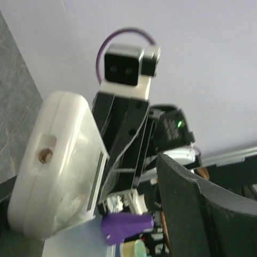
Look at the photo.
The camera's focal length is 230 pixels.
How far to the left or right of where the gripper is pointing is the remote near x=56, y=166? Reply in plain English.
Roughly 1.6 centimeters to the left.
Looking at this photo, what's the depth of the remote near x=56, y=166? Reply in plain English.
It's roughly 7.9 centimeters from the lens.
